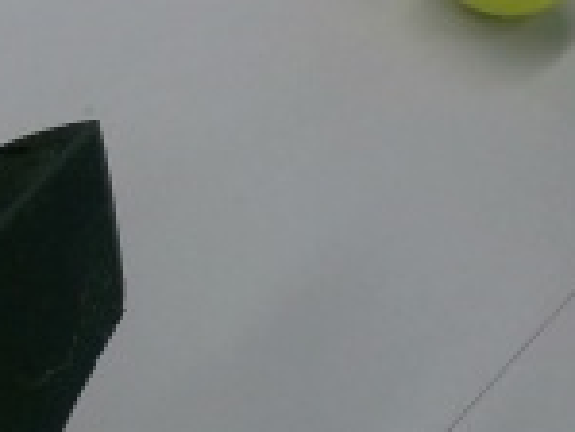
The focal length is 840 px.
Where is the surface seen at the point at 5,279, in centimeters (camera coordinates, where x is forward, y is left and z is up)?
(8.0, 2.5, -0.6)

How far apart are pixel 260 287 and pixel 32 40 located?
0.452ft

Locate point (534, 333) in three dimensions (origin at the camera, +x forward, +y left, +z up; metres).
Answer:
(0.247, -0.076, -0.036)

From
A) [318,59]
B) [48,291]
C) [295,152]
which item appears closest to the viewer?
[48,291]

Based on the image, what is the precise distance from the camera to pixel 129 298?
0.822 ft

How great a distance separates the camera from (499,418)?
229 mm

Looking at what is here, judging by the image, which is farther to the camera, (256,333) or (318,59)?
(318,59)

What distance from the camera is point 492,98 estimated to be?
12.28 inches

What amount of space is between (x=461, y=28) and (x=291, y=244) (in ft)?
0.43

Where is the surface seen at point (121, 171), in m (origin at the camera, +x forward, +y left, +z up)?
(0.281, 0.053, 0.014)

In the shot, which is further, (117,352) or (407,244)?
(407,244)

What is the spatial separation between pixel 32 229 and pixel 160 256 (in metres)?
0.18

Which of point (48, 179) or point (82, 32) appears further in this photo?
point (82, 32)

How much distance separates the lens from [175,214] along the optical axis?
0.27 meters

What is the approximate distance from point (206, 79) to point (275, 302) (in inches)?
3.94

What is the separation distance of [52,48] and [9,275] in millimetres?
254

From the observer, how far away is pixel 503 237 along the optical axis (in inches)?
10.63

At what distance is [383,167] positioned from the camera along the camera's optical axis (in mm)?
287

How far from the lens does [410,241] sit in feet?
0.88

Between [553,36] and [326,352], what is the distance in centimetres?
17.9

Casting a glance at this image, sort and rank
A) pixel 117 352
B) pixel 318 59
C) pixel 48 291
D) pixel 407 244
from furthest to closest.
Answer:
pixel 318 59 > pixel 407 244 > pixel 117 352 > pixel 48 291

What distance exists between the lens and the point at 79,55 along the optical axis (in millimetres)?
317

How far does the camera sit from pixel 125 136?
292 millimetres
